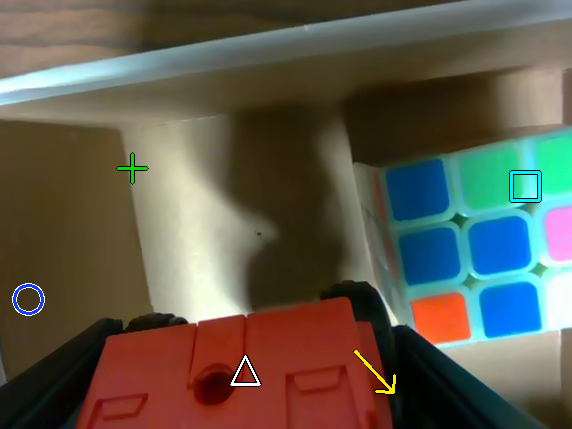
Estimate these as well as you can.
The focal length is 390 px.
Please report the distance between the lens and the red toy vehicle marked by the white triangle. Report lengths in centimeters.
6.8 centimeters
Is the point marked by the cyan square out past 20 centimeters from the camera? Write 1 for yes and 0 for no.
0
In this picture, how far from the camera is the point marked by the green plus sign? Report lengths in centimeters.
17.0 centimeters
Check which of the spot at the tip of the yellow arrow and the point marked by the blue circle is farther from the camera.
the point marked by the blue circle
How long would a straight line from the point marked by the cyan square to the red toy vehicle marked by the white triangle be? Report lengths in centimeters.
8.8 centimeters
